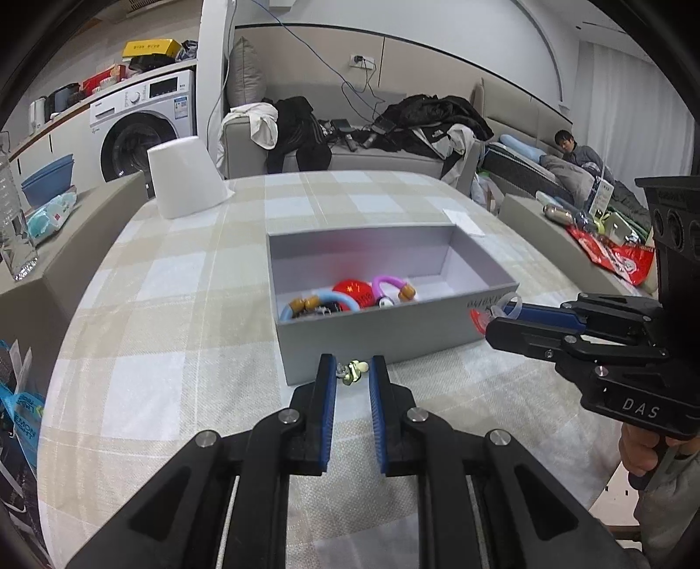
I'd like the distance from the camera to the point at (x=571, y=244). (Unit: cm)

33 cm

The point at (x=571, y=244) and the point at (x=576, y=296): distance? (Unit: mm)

96 mm

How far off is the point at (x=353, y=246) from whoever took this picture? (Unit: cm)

23 cm

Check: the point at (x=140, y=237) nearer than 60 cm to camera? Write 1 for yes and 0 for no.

1

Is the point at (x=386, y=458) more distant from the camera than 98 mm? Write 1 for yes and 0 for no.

0

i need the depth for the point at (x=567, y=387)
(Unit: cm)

18 cm

